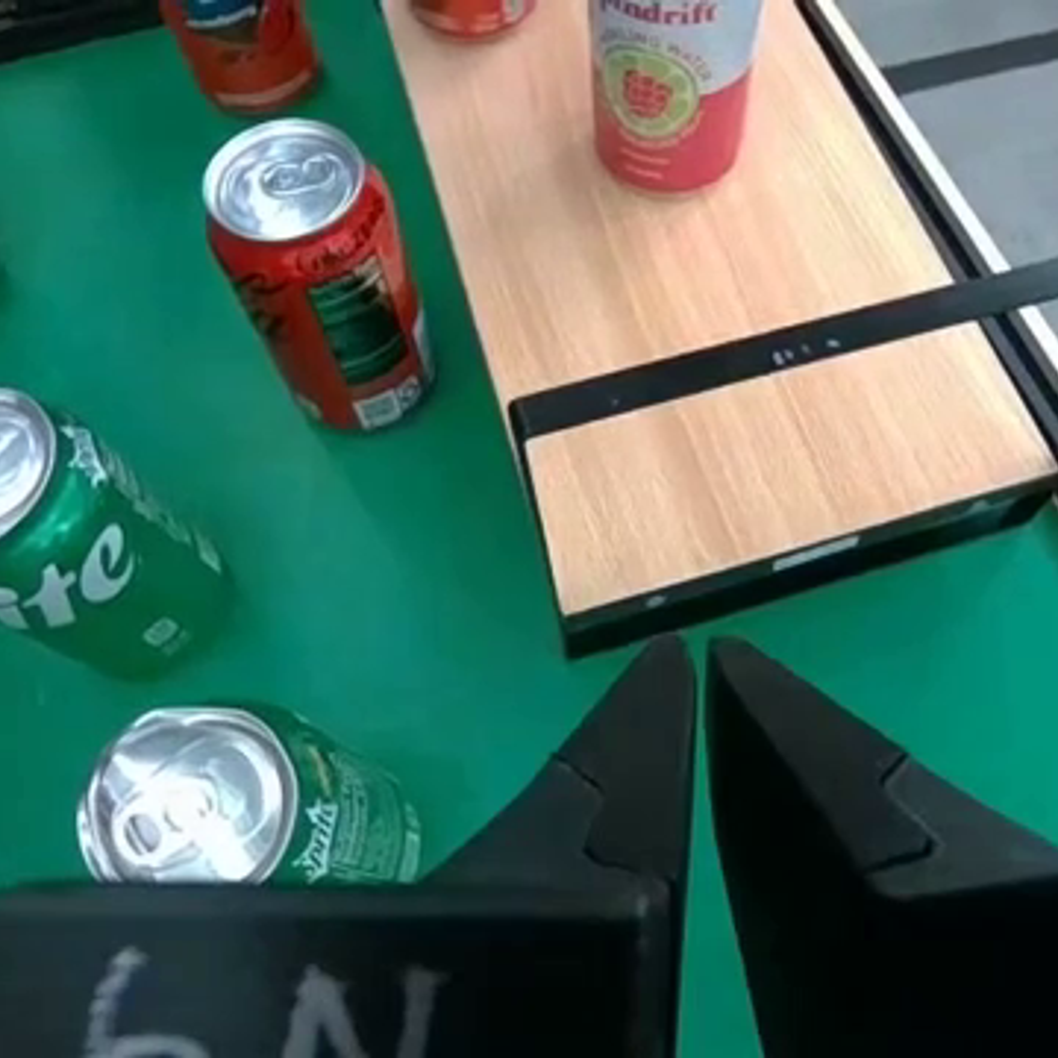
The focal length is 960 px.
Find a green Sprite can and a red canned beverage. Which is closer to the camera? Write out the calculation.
Green Sprite can: pixel (19, 515), depth ≈ 27.1 cm
Red canned beverage: pixel (307, 230), depth ≈ 31.5 cm
Comparison: 27.1 < 31.5
Closer to the camera: green Sprite can
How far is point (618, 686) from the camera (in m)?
0.090
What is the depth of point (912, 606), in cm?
38.2
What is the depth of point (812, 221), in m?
0.407
